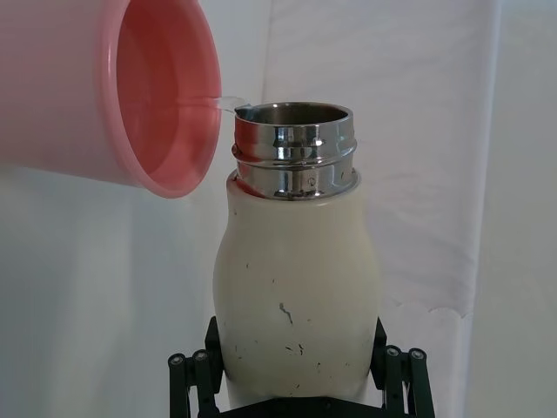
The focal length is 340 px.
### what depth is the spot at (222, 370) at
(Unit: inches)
5.8 inches.

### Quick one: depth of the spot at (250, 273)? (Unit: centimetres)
11.7 centimetres.

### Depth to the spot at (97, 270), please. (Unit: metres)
0.195 metres.

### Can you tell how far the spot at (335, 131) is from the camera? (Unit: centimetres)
10.3 centimetres.

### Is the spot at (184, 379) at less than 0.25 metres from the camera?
Yes.

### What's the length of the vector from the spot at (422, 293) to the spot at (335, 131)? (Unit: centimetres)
37.8 centimetres.

